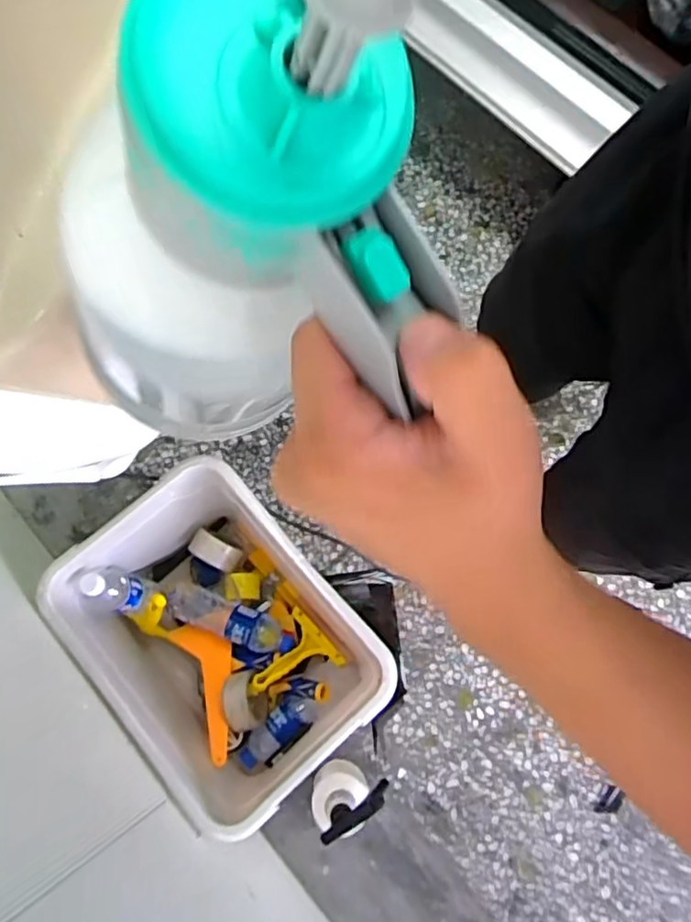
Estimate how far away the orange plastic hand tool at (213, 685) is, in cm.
103.3
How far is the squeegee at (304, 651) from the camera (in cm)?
104.8
